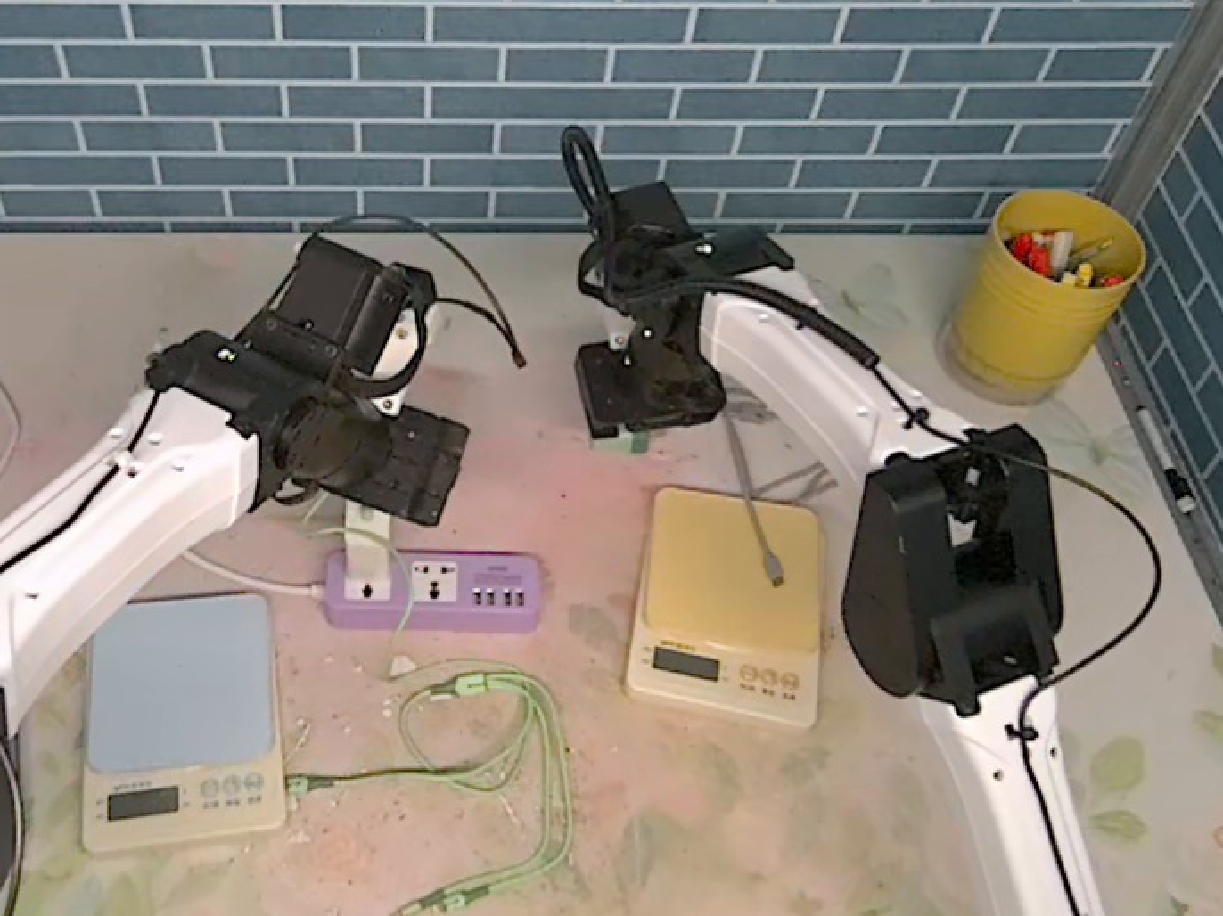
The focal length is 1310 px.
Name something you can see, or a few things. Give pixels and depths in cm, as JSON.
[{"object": "white charger adapter", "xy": [366, 528], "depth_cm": 94.0}, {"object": "green charging cable", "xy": [533, 706], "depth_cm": 93.2}, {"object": "purple power strip", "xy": [430, 587], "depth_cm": 97.3}, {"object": "blue electronic scale", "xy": [177, 751], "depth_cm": 89.5}, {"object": "yellow electronic scale", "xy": [719, 635], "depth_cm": 96.2}, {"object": "yellow pen cup", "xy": [1047, 286], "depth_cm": 101.9}]
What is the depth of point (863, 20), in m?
1.083
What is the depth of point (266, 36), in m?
1.092
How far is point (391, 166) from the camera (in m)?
1.197
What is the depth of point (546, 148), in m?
1.184
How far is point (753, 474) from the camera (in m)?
1.071
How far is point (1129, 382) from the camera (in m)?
1.212
